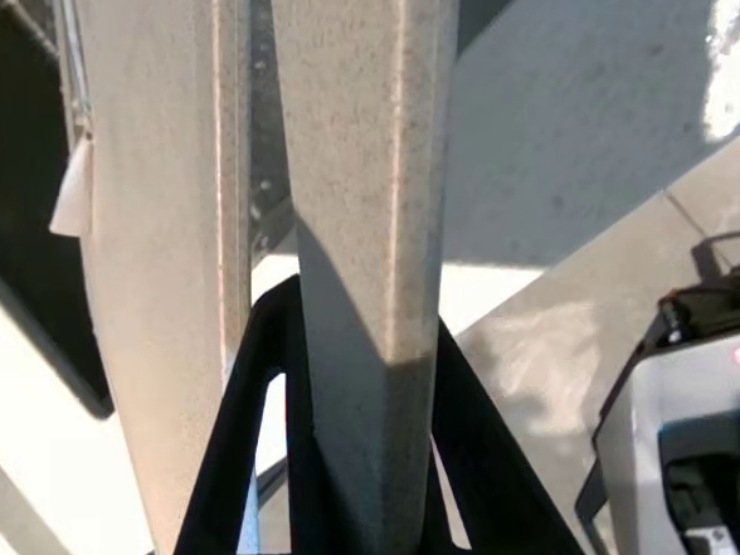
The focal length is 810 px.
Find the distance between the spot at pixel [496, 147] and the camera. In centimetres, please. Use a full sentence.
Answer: The z-distance from the camera to the spot at pixel [496, 147] is 38.1 centimetres.
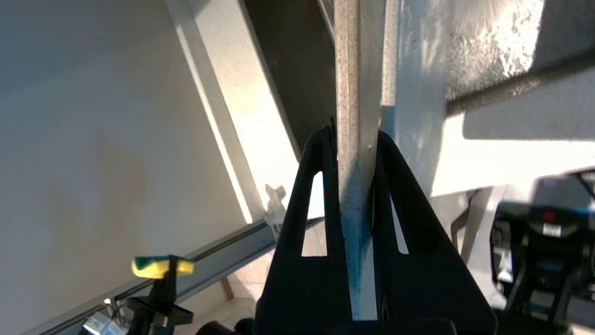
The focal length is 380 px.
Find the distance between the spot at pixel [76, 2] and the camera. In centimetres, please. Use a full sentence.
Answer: The z-distance from the camera to the spot at pixel [76, 2] is 68.7 centimetres.
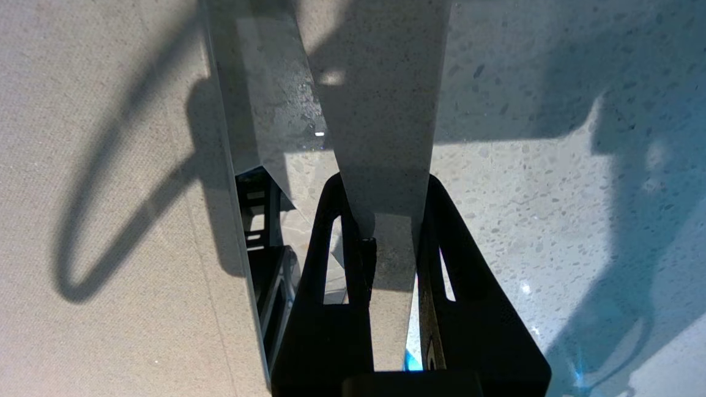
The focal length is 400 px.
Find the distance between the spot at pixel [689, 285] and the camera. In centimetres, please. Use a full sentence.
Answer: The z-distance from the camera to the spot at pixel [689, 285] is 22.6 centimetres.
